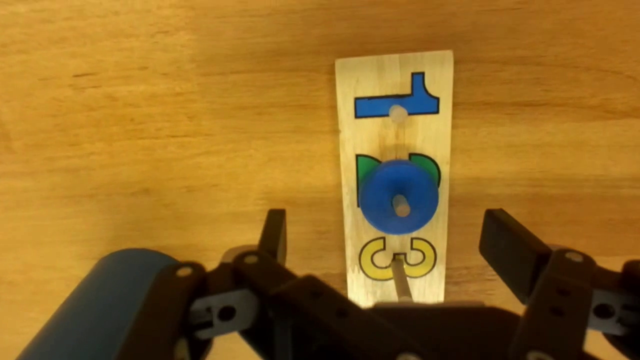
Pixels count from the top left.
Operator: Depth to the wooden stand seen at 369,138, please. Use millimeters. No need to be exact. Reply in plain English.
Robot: The wooden stand seen at 369,138 appears at a camera distance of 183mm.
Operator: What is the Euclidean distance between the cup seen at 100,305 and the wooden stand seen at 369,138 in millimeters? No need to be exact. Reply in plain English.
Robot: Straight-line distance, the cup seen at 100,305 to the wooden stand seen at 369,138: 155mm.
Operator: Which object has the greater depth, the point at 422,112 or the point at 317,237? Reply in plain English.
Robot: Of the point at 422,112 and the point at 317,237, the one farther from the camera is the point at 317,237.
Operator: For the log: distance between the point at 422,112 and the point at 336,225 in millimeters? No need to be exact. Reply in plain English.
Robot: The direct distance between the point at 422,112 and the point at 336,225 works out to 76mm.
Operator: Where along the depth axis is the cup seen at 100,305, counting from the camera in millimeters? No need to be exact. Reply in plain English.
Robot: The picture puts the cup seen at 100,305 at a depth of 178mm.
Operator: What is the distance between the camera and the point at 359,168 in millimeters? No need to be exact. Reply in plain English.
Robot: The range from the camera to the point at 359,168 is 187mm.
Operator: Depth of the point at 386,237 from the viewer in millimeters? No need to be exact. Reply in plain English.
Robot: Relative to the camera, the point at 386,237 sits at a depth of 196mm.
